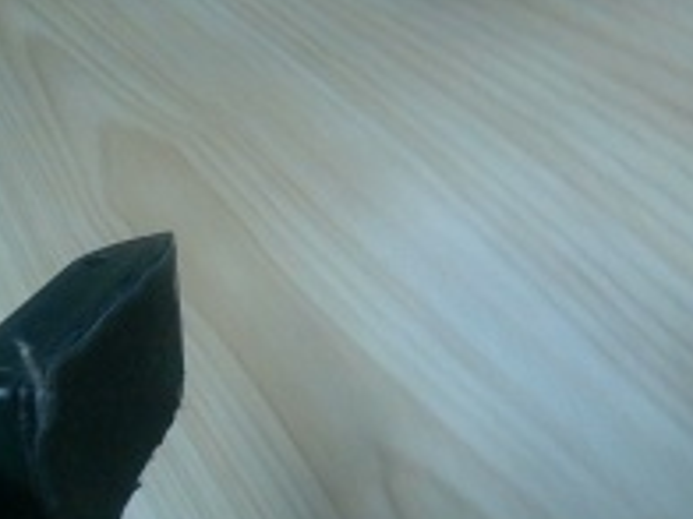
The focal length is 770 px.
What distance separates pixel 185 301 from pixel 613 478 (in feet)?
0.32

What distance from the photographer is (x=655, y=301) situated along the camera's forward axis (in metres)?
0.15

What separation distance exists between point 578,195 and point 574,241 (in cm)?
1.4

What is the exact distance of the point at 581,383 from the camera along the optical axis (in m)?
0.15

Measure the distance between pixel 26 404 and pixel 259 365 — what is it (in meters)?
0.10

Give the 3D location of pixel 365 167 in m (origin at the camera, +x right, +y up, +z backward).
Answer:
(0.005, 0.023, -0.193)

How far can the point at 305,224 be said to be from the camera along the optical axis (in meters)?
0.18

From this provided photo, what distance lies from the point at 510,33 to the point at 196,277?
11.5cm

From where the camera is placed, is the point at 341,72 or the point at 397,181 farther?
the point at 341,72

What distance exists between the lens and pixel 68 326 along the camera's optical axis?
2.93 inches

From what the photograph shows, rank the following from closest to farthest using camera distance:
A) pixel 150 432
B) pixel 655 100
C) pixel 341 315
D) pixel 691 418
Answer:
pixel 150 432, pixel 691 418, pixel 341 315, pixel 655 100

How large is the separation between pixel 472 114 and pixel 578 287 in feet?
0.20

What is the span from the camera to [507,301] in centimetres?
16.1

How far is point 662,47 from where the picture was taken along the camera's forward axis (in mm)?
206

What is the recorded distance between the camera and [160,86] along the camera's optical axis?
0.741ft

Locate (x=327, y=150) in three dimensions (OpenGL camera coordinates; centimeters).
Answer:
(-0.5, 2.8, -19.9)

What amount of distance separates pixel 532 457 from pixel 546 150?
8.1 cm

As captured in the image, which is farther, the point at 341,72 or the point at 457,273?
the point at 341,72

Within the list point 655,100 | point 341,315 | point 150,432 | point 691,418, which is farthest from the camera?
point 655,100

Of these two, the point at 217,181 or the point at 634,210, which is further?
the point at 217,181

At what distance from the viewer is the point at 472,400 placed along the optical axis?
148 mm

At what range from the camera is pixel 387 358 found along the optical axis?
0.515ft

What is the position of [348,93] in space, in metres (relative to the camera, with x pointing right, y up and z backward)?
(0.001, 0.046, -0.212)
